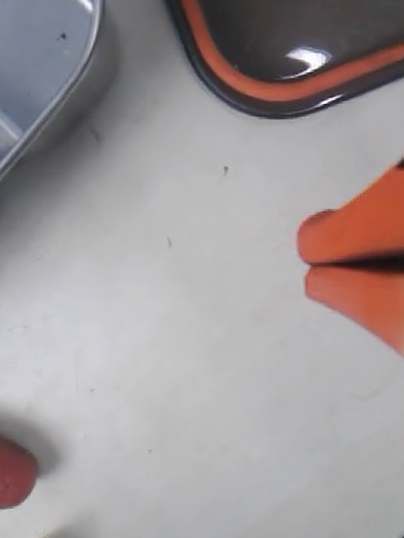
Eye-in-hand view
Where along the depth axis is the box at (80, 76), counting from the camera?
Roughly 188 mm.
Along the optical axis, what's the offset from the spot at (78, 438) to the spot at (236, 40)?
Roughly -37 mm.
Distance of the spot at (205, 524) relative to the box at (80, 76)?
Roughly 202 mm.
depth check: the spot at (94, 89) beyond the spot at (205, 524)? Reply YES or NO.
NO.
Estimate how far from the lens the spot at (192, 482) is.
Roughly 266 mm.
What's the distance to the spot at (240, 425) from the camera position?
Roughly 258 mm.
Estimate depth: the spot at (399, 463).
Roughly 249 mm.
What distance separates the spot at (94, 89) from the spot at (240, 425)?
Roughly 157 mm.
